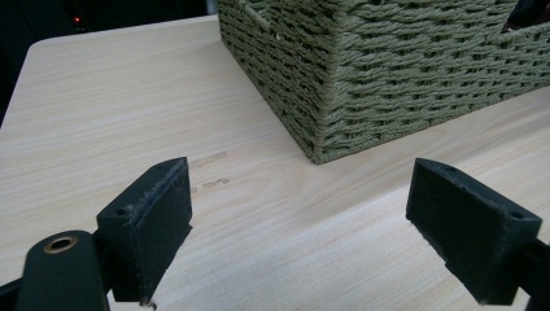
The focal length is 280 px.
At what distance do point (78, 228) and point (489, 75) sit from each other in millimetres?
348

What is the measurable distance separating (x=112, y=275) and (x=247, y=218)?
12.8 cm

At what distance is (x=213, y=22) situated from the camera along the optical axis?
1.369ft

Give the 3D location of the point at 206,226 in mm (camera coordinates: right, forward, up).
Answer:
(-46, 188, -47)

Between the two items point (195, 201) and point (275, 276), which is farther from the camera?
point (195, 201)

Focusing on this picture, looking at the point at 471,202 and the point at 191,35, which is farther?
the point at 191,35

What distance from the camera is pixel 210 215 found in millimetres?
194

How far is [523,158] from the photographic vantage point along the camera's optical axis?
230 mm

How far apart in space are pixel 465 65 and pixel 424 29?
0.07 meters

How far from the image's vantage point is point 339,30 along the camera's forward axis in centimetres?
15.9

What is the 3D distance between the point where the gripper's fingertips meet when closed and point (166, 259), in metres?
0.06

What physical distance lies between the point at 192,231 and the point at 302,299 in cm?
8.2

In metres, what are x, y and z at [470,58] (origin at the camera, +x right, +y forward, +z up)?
(0.155, 0.221, 0.077)

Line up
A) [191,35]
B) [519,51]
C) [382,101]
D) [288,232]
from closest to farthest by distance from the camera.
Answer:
[288,232] < [382,101] < [519,51] < [191,35]

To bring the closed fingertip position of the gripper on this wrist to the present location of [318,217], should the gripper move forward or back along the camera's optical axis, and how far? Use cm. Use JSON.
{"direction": "forward", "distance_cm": 7.9}

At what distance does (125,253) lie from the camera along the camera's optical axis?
2.62 inches

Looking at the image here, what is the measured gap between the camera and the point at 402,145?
24.1 centimetres

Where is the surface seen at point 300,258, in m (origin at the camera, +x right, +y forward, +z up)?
(0.015, 0.173, -0.063)

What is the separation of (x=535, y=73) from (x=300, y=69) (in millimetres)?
249

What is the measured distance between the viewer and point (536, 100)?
0.28 m

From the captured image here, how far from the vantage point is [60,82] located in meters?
0.31

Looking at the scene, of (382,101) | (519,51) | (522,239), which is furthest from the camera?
(519,51)

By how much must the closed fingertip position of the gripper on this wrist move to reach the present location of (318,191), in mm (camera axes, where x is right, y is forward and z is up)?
(22, 95, -19)

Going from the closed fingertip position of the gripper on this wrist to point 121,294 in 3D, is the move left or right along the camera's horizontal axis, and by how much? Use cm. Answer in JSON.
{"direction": "left", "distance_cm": 4.8}

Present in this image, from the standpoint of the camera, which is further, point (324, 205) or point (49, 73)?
point (49, 73)

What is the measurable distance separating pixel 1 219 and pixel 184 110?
0.15 m

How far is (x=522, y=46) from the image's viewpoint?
239mm
